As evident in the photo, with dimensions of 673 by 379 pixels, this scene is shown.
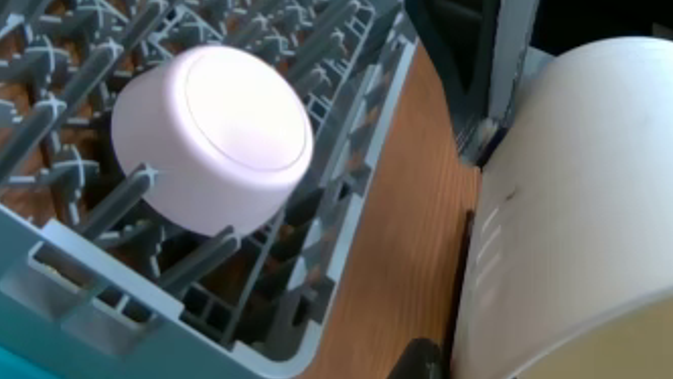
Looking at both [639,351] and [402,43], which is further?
[402,43]

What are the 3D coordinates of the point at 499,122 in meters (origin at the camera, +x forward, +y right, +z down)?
(0.122, 0.031, -0.013)

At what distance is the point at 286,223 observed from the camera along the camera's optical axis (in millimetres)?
481

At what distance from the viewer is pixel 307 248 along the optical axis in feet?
1.376

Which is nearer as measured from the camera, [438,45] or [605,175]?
[605,175]

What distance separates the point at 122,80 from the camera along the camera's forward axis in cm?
45.5

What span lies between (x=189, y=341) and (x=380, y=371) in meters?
0.223

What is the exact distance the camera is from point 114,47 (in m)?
0.357

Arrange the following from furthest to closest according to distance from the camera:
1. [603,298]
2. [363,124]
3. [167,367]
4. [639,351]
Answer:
1. [363,124]
2. [167,367]
3. [639,351]
4. [603,298]

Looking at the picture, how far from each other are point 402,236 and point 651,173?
515mm

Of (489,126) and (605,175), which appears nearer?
(605,175)

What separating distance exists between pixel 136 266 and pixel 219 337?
0.063m

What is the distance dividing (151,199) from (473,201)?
385 millimetres

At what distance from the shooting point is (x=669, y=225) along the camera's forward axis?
6.4 centimetres

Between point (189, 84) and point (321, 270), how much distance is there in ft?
0.411

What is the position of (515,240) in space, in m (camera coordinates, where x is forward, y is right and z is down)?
(0.080, 0.022, 0.006)

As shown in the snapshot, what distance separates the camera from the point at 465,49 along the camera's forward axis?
0.463 feet

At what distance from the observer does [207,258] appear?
36.7 cm

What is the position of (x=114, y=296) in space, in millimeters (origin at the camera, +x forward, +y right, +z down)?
(317, -96, 47)

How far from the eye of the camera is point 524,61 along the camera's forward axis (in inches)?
5.16

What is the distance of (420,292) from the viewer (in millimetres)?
567

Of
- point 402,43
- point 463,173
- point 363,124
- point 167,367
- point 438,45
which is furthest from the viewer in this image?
point 463,173

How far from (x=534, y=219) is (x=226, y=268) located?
38.2 cm
